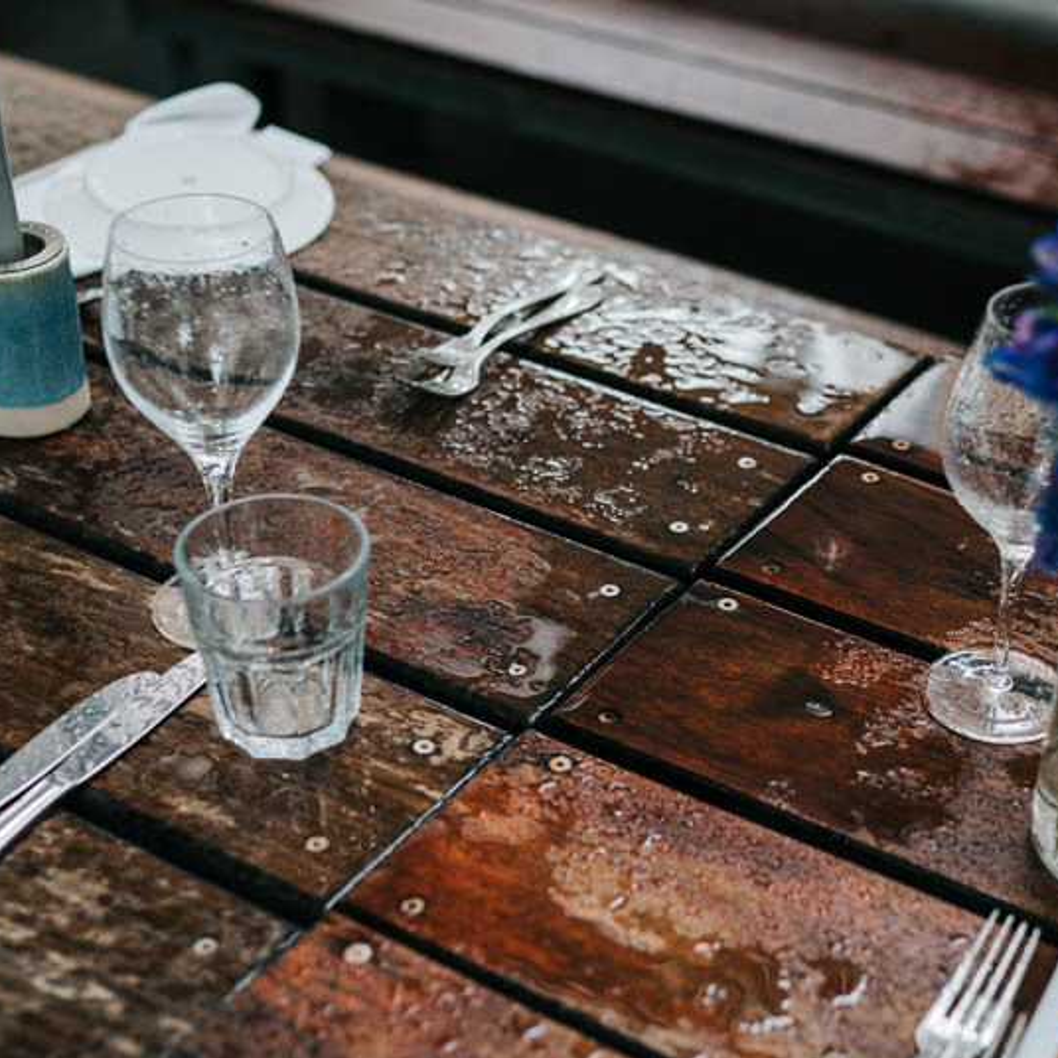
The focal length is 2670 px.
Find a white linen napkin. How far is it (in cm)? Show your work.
Pixel: (166, 123)
Opposite edges: (16, 210), (261, 111)
Span in pixels = √((261 − 16)² + (210 − 111)²) = 264 px
Real span ≈ 15.1 cm
Distance = focal length × real span ÷ span in pixels = 2670 × 15.1 ÷ 264 = 152.7 cm
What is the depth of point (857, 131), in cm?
206.6
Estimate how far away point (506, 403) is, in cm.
129.8
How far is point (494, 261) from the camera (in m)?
1.44
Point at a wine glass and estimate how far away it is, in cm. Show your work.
Pixel: (1005, 510)
Opposite edges: (989, 743), (1013, 285)
Span in pixels = √((1013 − 989)² + (743 − 285)²) = 459 px
Real span ≈ 18.1 cm
Distance = focal length × real span ÷ span in pixels = 2670 × 18.1 ÷ 459 = 105.3 cm
